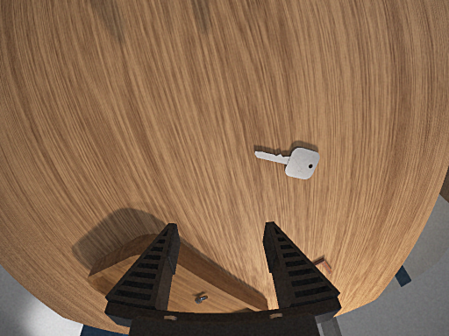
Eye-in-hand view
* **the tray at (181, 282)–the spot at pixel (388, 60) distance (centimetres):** 34.4
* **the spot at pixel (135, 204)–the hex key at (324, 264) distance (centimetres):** 24.9
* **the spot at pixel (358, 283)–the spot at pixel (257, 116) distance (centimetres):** 39.2
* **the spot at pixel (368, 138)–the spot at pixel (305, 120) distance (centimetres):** 6.9
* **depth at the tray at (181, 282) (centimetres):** 24.5
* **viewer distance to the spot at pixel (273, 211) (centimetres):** 18.8
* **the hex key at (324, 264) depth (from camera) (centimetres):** 23.3
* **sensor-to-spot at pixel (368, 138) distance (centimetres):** 15.2
